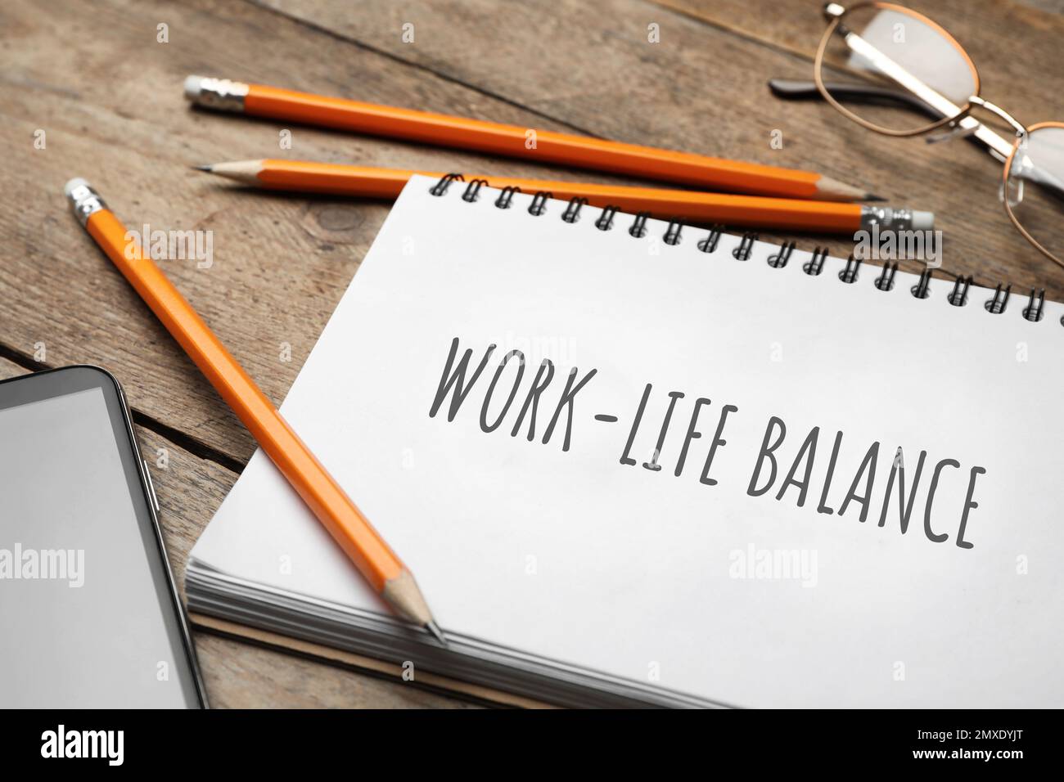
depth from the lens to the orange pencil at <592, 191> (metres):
0.313
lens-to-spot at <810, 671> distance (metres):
0.249
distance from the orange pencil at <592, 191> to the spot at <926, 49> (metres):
0.107
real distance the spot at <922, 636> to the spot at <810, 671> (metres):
0.024
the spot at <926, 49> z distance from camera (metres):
0.341
